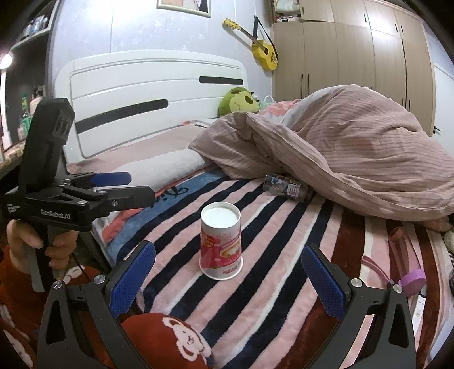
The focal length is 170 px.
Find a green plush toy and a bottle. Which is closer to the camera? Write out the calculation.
Green plush toy: pixel (238, 99), depth ≈ 115.3 cm
Bottle: pixel (278, 185), depth ≈ 49.0 cm
Depths: 49.0 < 115.3
Closer to the camera: bottle
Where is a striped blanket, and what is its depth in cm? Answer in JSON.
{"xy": [264, 318], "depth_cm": 21.4}
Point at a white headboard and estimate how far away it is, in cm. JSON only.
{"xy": [123, 96], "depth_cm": 65.1}
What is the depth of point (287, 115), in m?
0.631
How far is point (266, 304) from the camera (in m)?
0.234
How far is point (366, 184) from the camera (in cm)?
33.7
